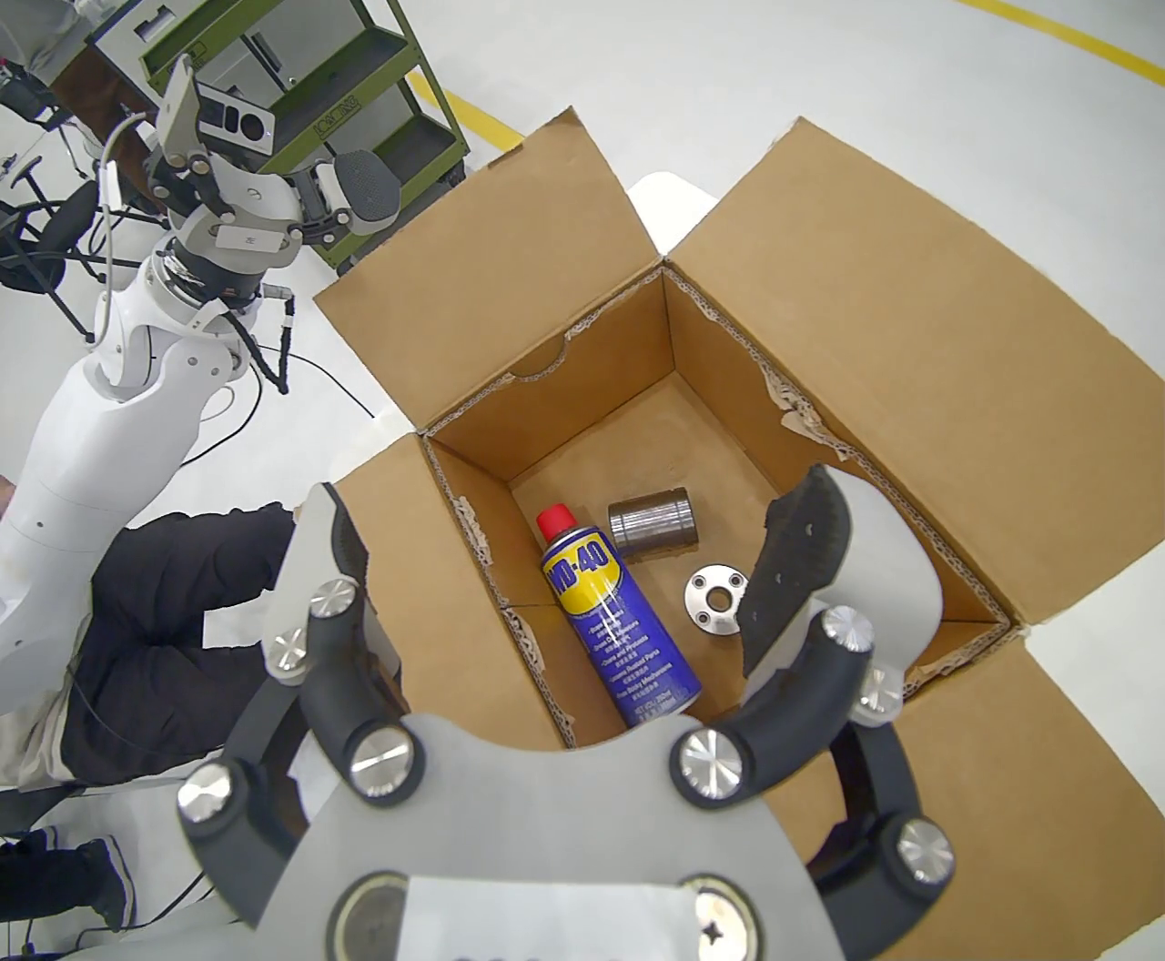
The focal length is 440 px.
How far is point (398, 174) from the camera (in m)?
1.430
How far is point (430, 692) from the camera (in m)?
0.269
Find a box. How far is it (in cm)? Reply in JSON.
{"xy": [835, 318], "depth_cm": 25.0}
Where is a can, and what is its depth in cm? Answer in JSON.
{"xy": [637, 659], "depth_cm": 33.1}
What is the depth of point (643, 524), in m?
0.376
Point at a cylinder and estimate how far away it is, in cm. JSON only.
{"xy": [653, 521], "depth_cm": 37.5}
